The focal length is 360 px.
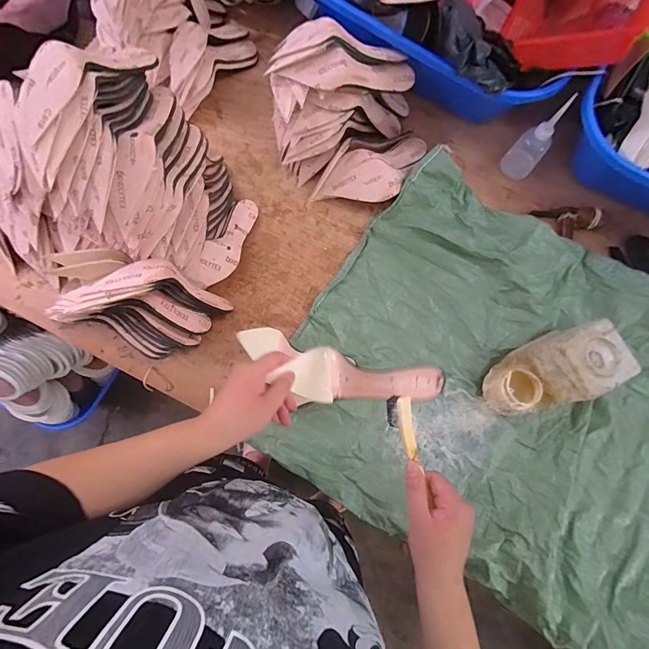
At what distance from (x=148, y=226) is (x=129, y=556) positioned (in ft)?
1.57

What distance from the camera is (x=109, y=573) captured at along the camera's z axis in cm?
22.3

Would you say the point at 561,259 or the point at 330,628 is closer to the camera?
the point at 330,628

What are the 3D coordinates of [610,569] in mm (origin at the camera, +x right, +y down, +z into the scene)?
(475, 408, 603)

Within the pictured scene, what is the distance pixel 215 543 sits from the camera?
28.7cm

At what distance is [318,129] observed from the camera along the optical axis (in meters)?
0.70

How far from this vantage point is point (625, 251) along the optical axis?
73.2 centimetres

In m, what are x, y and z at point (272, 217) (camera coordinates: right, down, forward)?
(-0.108, -0.219, 0.745)

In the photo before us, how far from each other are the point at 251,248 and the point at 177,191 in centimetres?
18.7

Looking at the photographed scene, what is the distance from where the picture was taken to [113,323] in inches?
25.47

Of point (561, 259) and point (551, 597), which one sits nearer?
point (551, 597)

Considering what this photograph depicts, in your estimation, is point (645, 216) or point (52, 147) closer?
point (52, 147)

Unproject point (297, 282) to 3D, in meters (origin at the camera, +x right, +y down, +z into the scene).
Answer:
(-0.053, -0.084, 0.719)

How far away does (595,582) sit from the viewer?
0.59m

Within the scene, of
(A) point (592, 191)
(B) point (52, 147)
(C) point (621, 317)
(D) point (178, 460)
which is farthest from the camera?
(A) point (592, 191)

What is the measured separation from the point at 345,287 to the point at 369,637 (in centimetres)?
53.6

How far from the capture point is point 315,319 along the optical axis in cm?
69.2

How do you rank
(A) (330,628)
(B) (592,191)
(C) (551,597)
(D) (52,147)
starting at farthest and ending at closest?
(B) (592,191)
(C) (551,597)
(D) (52,147)
(A) (330,628)

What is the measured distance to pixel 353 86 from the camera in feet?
2.15

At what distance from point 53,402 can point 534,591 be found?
4.025 feet

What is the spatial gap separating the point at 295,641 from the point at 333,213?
67.5 cm

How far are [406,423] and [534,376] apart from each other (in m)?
0.31

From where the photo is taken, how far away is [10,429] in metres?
1.27
